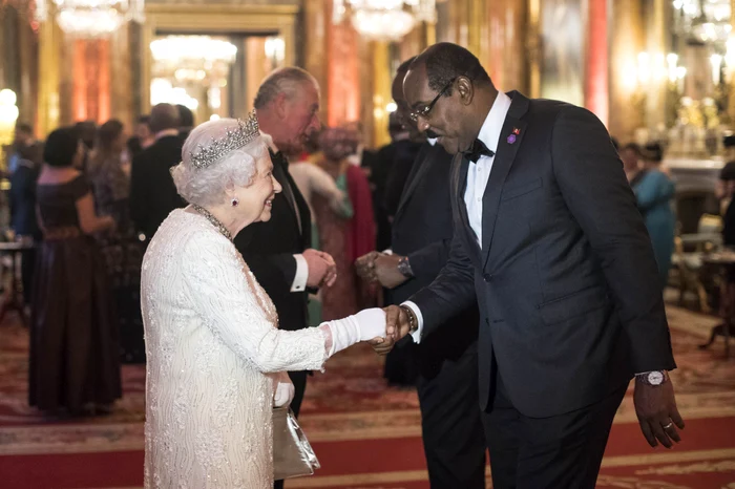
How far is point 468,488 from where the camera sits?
405cm

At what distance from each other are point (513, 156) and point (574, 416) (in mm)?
758

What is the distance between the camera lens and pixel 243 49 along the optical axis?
37.3 metres

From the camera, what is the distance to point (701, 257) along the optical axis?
31.3 feet

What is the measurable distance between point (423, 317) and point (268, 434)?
795mm

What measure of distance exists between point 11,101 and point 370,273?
16.6 metres

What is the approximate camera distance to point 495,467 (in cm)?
334

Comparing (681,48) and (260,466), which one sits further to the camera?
(681,48)

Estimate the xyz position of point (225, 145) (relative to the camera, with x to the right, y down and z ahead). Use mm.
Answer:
(-376, -262, 2746)

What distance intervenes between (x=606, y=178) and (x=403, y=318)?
85cm

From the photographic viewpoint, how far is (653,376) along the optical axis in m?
2.84

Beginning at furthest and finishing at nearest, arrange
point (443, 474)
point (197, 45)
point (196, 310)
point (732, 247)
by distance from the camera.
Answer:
point (197, 45)
point (732, 247)
point (443, 474)
point (196, 310)

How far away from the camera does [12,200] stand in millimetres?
11219

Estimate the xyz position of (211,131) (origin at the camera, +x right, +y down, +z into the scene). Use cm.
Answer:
(-42, -30, 277)

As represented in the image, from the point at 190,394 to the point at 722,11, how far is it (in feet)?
40.5

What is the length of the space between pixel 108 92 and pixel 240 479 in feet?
53.3

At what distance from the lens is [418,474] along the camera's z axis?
208 inches

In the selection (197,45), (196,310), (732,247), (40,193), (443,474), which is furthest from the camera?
(197,45)

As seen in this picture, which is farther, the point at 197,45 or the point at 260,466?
the point at 197,45

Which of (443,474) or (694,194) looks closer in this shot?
(443,474)

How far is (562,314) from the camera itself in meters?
2.92

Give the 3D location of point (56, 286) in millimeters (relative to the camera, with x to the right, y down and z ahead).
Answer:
(-2069, 283, 6914)

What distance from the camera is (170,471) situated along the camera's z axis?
9.09 ft
